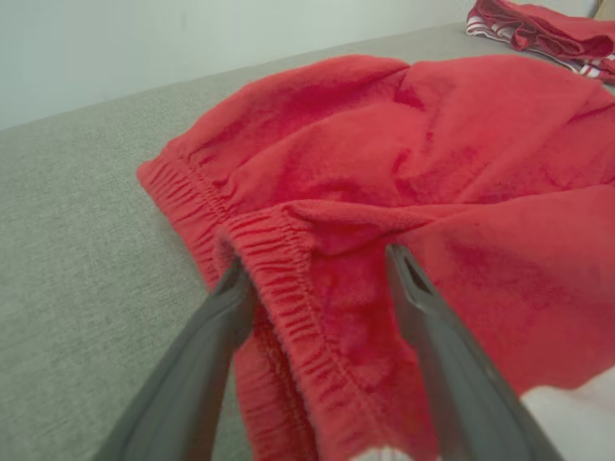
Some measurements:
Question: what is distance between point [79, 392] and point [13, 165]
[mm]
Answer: 158mm

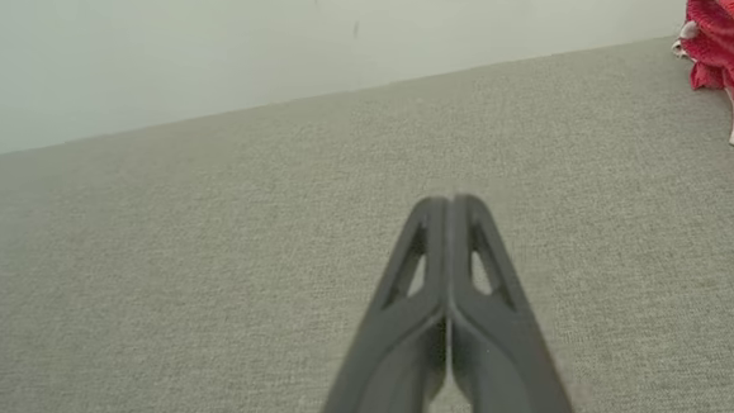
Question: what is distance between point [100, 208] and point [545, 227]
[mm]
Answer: 285mm

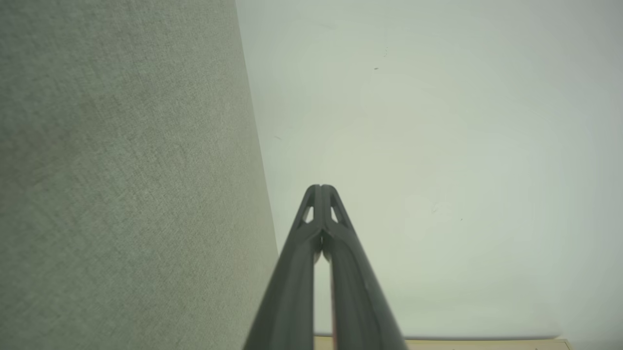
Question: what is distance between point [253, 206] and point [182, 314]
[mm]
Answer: 218mm

